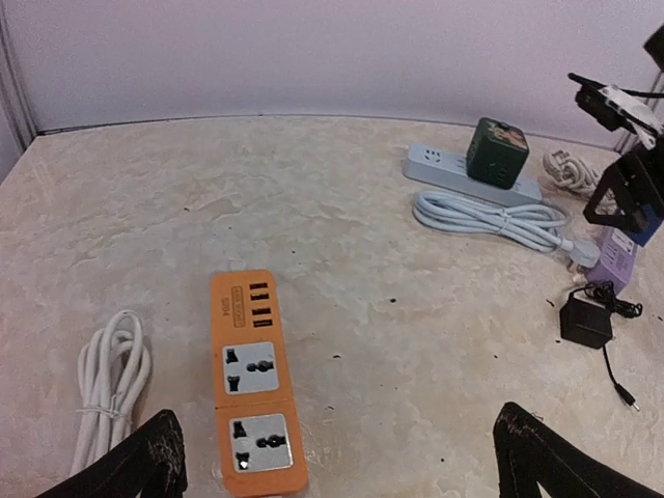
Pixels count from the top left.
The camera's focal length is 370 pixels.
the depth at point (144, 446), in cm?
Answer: 7.3
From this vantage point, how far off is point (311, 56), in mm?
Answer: 459
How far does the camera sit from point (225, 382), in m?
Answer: 0.212
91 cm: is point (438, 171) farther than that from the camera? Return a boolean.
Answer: False
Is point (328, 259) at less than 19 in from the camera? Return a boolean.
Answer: True
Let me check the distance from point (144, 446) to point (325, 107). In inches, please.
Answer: 20.6
